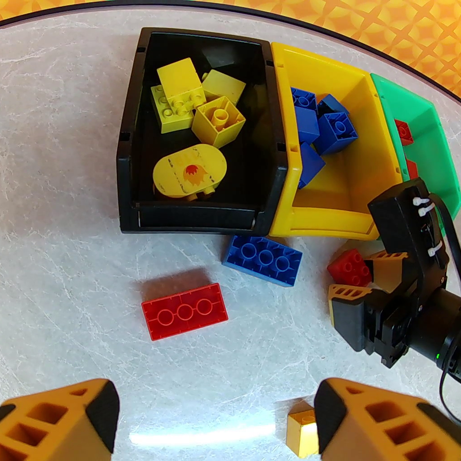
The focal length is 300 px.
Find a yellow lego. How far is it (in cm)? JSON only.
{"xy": [217, 124], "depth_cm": 25.1}
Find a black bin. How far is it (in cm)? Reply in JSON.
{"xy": [241, 207], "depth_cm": 23.3}
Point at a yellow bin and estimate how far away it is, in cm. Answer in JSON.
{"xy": [369, 160], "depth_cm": 26.5}
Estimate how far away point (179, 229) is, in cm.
23.7
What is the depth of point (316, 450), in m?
0.22
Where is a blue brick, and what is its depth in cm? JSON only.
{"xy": [259, 256], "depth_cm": 25.3}
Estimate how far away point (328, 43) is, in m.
0.36
